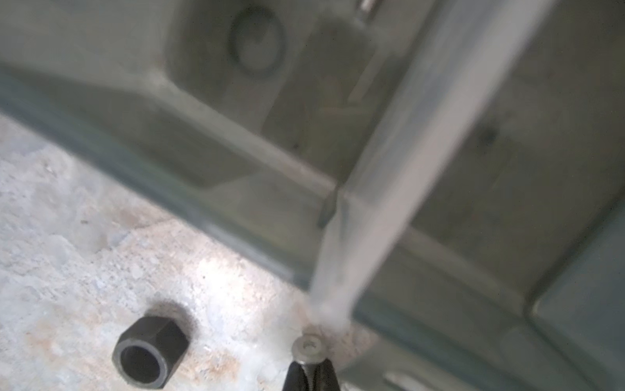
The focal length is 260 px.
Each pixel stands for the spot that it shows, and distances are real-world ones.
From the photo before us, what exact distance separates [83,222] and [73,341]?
5.1cm

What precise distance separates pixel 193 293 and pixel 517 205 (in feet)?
0.353

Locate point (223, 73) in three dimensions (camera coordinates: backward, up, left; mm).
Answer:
(-78, 32, 25)

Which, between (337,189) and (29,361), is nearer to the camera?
(337,189)

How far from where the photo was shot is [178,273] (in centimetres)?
9.2

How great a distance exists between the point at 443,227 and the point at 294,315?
0.185ft

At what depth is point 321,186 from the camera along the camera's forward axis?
8.0cm

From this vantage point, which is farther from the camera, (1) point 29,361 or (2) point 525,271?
(1) point 29,361

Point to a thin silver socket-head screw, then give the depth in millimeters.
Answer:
(308,347), 90 millimeters

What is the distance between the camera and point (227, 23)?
0.249 ft

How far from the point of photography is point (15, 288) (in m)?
0.102

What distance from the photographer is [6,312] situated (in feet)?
0.341

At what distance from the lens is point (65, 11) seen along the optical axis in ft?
0.264

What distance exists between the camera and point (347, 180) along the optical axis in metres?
0.079

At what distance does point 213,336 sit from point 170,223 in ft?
0.139

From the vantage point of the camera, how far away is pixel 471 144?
2.90 inches

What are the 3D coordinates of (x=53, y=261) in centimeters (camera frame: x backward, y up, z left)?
(-9.8, -2.4, 9.9)
